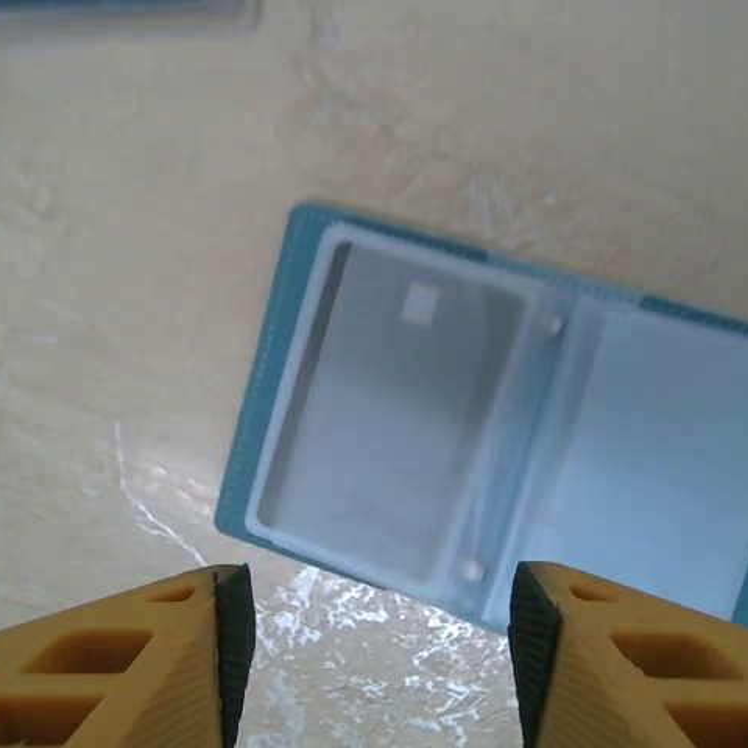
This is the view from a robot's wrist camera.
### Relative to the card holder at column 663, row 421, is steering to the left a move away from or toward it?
Away from

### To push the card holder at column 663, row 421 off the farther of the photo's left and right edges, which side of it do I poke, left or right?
Right

